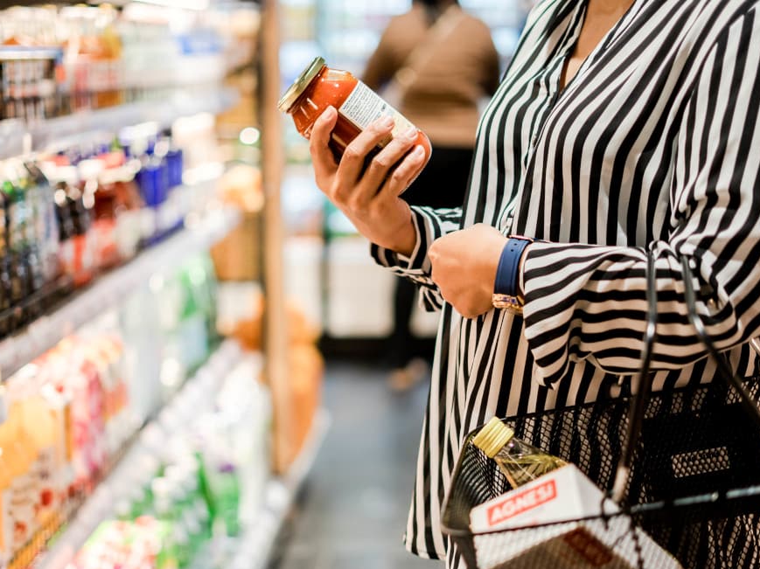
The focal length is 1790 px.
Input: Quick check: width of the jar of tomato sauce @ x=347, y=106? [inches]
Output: About 3.0 in, judging by the image.
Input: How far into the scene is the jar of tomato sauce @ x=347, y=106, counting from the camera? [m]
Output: The camera is 1.815 m from the jar of tomato sauce @ x=347, y=106.
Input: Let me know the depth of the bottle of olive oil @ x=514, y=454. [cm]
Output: Roughly 168.3 cm from the viewpoint.
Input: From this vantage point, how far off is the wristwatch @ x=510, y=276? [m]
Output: 1.692 m.
